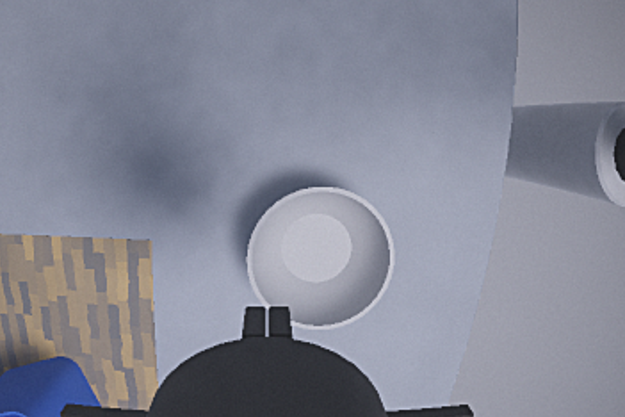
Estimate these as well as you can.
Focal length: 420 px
### Say whether the bowl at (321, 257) is less than 0.09m from the pincer tips.
no

### What tool-frame translation puts the tip on the surface at (184, 81)? Answer in a sentence.
The surface at (184, 81) is 0.056m to the left, 0.112m up and 0.129m forward.

### Quick check: fingertips to the surface at (348, 205), along the approach axis, how far? Tell me briefly.
0.110m from the fingertips.

### how far ahead along the gripper direction is the surface at (64, 49)
Tell me briefly.
Estimated 0.130m.

### What is the two-direction offset between the gripper axis and the surface at (348, 205)? Answer in a sentence.
You'd go 0.053m to the right and 0.029m up.

